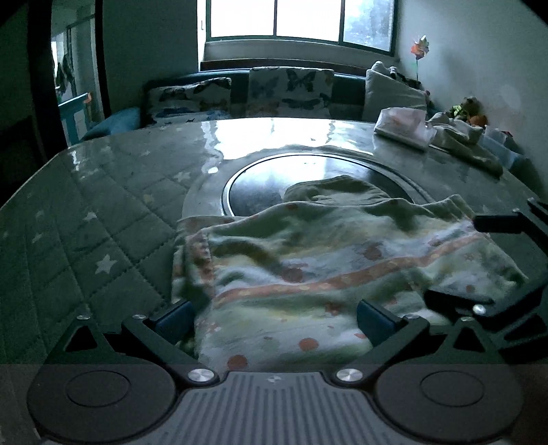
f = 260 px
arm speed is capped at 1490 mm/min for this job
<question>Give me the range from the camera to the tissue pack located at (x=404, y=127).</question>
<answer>~442 mm.</answer>
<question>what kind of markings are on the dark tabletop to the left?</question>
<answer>it has a grid of thin lines with small pale star shapes.</answer>
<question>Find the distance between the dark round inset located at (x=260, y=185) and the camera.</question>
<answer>~298 mm.</answer>
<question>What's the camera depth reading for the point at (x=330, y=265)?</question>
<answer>~176 mm.</answer>
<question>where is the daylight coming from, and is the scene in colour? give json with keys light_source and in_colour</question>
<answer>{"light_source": "window at the back", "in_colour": true}</answer>
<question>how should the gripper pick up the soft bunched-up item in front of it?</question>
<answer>pinch a fold gently, then lift slowly</answer>
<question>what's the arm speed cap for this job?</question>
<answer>1490 mm/min</answer>
